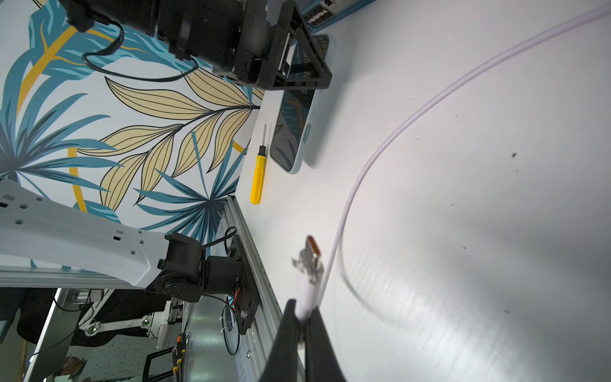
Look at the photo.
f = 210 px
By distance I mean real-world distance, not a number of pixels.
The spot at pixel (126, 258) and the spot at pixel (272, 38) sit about 29.5 cm from each other.
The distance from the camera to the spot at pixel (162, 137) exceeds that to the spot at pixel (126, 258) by 29.1 cm.
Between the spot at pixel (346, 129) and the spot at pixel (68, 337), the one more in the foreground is the spot at pixel (346, 129).
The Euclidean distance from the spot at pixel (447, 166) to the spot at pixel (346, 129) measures 11.8 cm.
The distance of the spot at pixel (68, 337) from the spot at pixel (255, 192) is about 90.7 cm.
